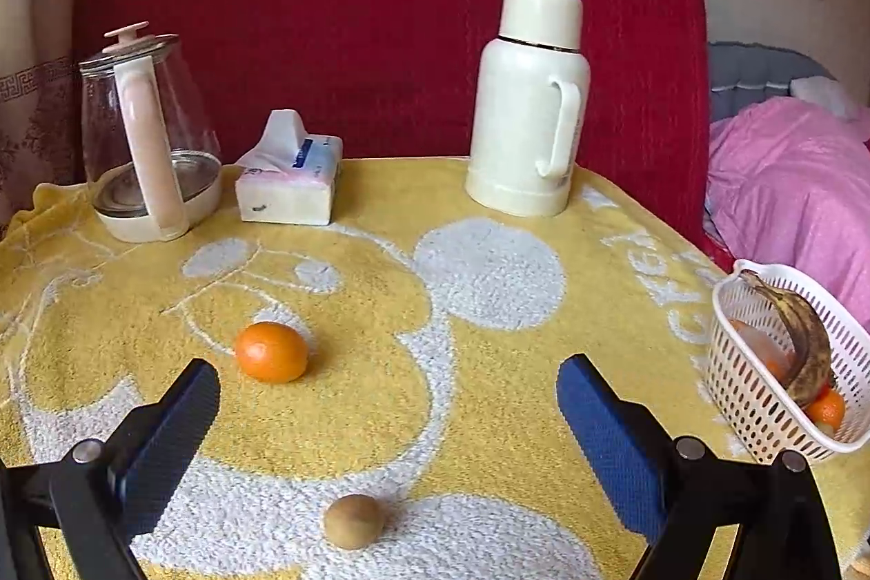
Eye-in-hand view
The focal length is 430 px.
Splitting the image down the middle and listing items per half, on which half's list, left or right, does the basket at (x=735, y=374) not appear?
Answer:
left
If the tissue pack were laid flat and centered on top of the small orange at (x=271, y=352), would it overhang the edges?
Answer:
yes
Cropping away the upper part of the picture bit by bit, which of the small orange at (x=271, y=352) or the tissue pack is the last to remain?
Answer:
the small orange
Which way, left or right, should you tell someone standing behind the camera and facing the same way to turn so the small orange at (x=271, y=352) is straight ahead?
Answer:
left
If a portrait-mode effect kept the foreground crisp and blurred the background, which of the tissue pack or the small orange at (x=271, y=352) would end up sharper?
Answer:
the small orange
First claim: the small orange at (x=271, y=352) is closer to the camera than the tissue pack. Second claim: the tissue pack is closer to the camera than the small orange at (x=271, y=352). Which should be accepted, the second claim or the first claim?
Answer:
the first claim
